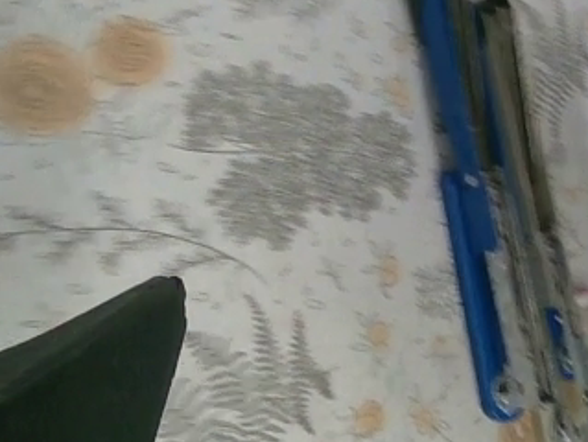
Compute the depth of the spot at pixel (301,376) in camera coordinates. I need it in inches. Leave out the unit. 14.0
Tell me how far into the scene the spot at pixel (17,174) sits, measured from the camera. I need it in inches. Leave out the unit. 11.8
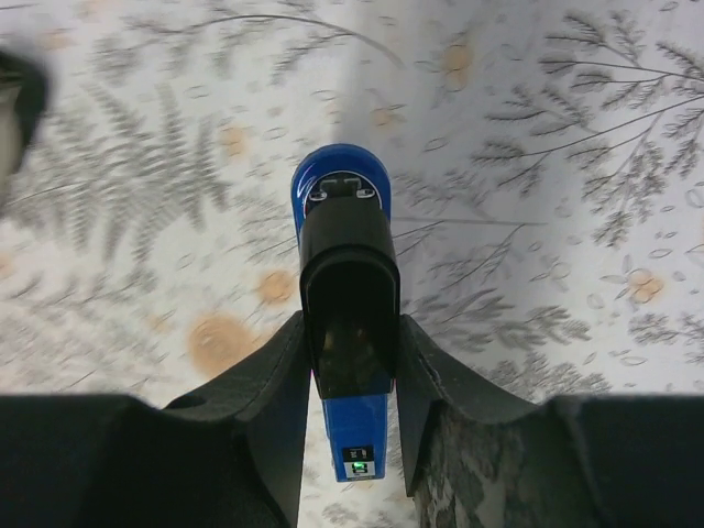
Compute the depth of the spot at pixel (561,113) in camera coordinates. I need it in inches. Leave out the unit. 7.6
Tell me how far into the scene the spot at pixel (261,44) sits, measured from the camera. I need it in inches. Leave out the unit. 8.1
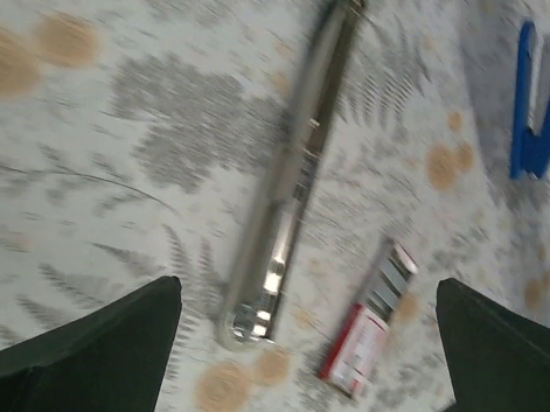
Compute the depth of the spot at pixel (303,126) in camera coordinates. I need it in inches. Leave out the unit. 13.1
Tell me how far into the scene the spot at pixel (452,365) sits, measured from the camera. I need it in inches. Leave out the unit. 4.9
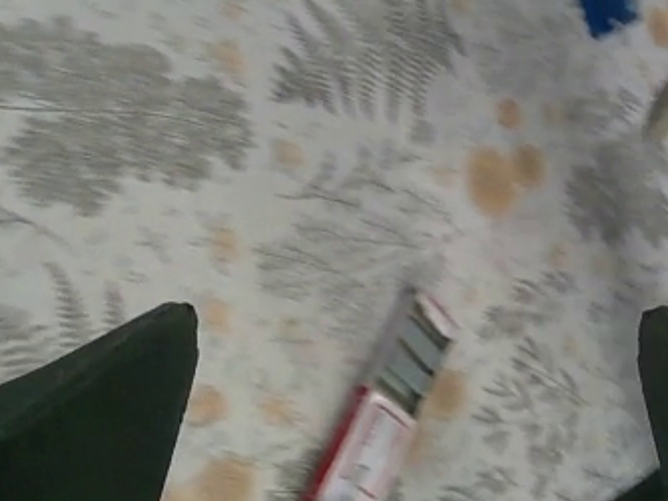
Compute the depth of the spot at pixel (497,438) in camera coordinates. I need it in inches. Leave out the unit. 18.9
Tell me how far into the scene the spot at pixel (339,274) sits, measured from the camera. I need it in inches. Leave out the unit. 16.9
